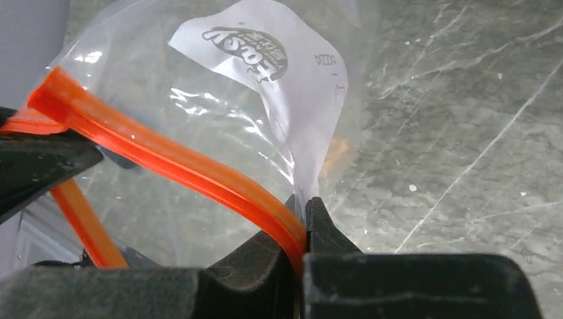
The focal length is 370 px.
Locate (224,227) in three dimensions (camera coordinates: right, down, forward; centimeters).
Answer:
(-7.2, 8.7, 48.1)

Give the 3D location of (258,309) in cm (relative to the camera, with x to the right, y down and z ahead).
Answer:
(-0.3, 1.9, 4.7)

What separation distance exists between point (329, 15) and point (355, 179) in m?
0.181

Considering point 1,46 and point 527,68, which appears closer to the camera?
point 527,68

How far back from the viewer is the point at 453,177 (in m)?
0.337

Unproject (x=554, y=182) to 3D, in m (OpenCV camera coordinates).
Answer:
(0.234, 0.020, 0.293)

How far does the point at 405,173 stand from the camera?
0.361 m

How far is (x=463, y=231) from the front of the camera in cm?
33.3

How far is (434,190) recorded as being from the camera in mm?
347

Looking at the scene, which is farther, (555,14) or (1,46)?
(1,46)

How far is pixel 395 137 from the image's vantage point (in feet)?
1.196

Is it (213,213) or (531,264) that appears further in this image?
(213,213)

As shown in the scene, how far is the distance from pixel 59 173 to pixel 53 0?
591mm

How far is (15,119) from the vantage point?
0.180 m

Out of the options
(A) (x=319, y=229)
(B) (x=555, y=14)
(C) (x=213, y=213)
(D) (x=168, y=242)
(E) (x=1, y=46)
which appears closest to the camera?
(A) (x=319, y=229)

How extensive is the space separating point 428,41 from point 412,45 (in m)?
0.015

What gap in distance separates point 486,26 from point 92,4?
0.583m

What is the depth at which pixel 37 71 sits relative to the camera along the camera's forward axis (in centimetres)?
65.7

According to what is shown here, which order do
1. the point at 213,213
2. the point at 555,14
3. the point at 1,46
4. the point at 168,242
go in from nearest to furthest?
the point at 555,14, the point at 213,213, the point at 168,242, the point at 1,46

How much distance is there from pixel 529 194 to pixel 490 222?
0.137 ft

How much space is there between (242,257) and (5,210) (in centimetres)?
15.8

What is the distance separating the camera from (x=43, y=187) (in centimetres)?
19.1

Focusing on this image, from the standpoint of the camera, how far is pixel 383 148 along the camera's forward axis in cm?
37.1
